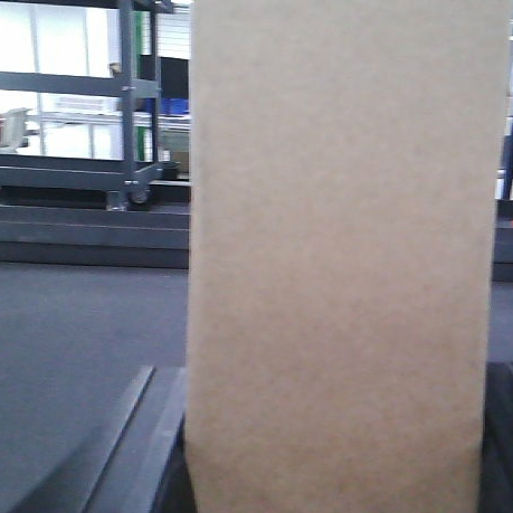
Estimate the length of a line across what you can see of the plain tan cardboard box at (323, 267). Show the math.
Real size ≈ 5.0 cm
Edge pixels: (190, 266), (490, 269)
Size in the image = √((490 − 190)² + (269 − 266)²) = 300 px
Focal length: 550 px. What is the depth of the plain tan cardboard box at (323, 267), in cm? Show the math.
Distance = focal length × real size / size in the image = 550 × 5.0 / 300 = 9.2 cm
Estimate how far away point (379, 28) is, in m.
0.088
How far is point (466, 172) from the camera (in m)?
0.090
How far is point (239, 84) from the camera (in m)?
0.089
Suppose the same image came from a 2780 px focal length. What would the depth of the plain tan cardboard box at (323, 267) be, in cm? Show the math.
Distance = focal length × real size / size in the image = 2780 × 5.0 / 300 = 46.3 cm
